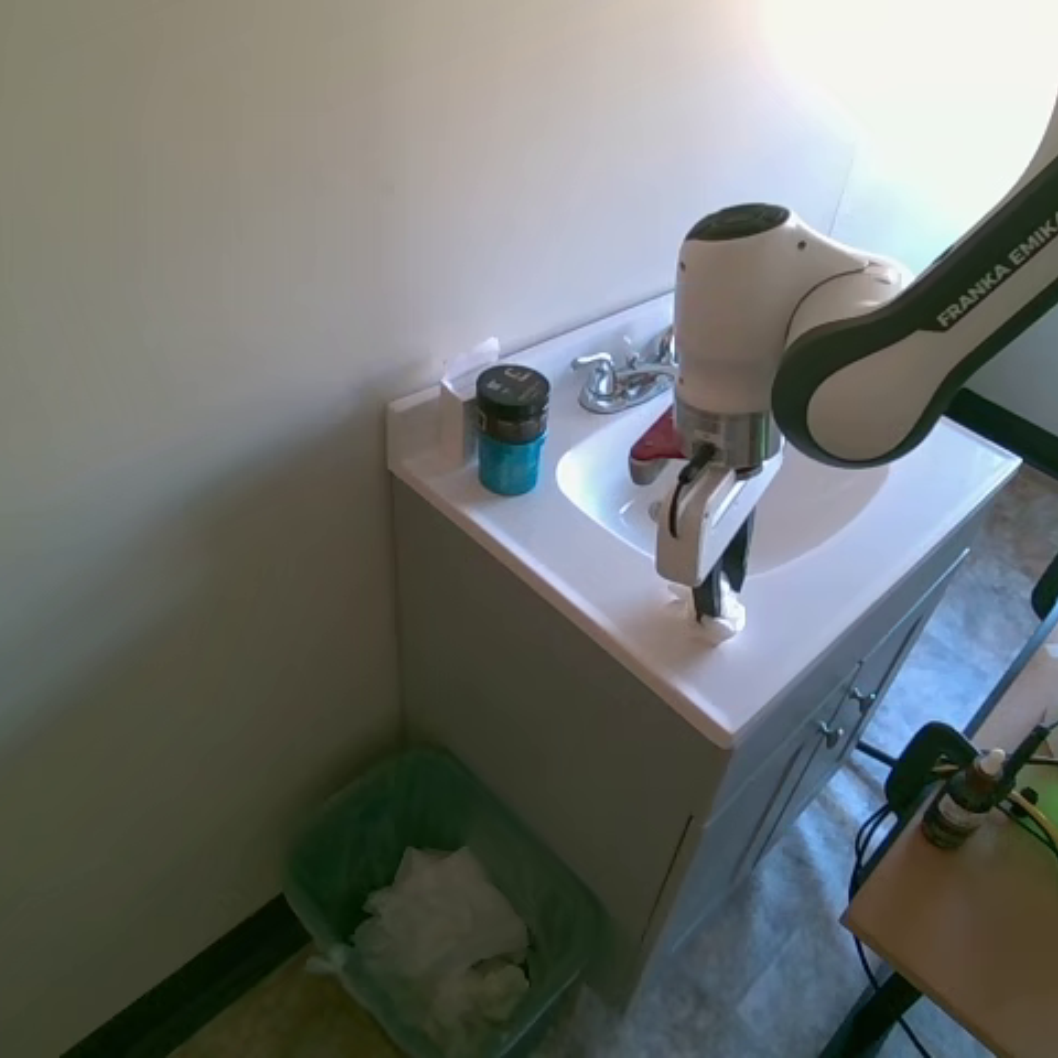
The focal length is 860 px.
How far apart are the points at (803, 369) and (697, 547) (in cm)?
17.0
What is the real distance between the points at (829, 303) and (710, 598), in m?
0.28
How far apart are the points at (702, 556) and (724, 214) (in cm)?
24.3
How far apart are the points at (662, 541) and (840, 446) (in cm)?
16.9
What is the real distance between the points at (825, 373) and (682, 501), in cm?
15.4
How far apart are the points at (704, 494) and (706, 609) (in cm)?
15.5
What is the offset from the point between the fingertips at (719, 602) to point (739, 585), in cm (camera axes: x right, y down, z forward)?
2.0, -1.5, 1.2
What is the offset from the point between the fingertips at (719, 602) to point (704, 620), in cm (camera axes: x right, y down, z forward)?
-1.7, 1.3, -2.6
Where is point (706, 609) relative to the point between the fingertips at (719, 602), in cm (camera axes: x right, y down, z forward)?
-1.7, 0.2, -3.9
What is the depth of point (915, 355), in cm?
49.2
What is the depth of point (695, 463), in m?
0.63
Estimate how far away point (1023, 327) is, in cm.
48.1
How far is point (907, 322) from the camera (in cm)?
48.6
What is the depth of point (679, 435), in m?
0.66
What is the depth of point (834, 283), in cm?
57.3
